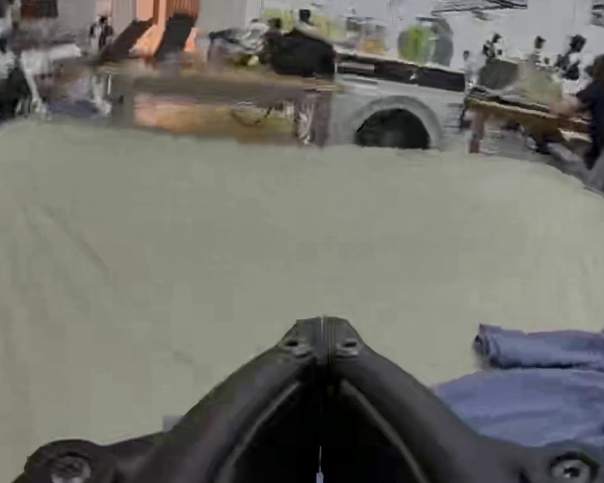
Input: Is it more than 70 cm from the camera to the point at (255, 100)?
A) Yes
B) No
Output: A
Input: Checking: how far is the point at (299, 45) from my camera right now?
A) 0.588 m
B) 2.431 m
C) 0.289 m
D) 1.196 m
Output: D
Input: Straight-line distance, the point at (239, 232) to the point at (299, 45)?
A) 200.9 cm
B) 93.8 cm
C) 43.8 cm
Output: B
